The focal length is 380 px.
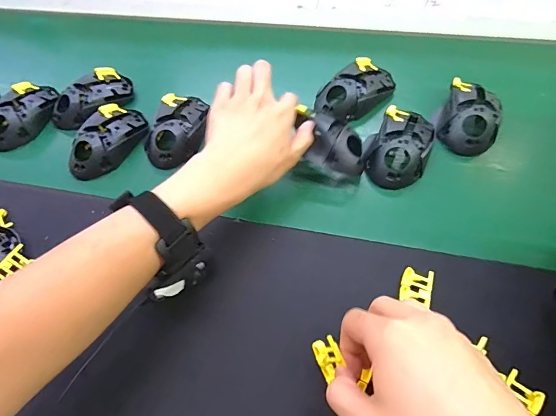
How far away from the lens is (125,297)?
283 mm

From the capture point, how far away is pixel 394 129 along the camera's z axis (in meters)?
0.453

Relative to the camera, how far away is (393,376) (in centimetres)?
22.2

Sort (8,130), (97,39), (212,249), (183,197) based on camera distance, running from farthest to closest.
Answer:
(97,39) > (8,130) > (212,249) > (183,197)

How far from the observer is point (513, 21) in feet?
2.062

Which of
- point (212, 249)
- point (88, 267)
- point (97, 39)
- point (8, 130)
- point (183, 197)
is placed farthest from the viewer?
point (97, 39)

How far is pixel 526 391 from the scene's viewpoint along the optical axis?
31.2cm

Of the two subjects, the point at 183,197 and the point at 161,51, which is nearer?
the point at 183,197

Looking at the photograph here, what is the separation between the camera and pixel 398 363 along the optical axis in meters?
0.224

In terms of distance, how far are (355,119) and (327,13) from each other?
0.258 metres

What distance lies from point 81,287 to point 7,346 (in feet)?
0.176

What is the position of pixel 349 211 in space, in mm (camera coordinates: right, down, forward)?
(80, 4, 444)

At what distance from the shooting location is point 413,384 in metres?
0.215

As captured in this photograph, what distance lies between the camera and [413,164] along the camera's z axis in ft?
1.425

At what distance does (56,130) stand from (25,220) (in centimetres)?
15.6

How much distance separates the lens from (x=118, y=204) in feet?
0.990

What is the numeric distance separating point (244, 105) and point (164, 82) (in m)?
0.515

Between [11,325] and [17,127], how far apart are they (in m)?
0.366

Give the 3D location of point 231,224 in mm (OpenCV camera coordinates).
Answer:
(-51, 18, 405)

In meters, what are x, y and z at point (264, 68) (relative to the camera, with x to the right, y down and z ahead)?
(-0.015, -0.146, 0.401)

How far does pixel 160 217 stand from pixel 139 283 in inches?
3.87

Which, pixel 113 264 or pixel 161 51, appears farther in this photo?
pixel 161 51
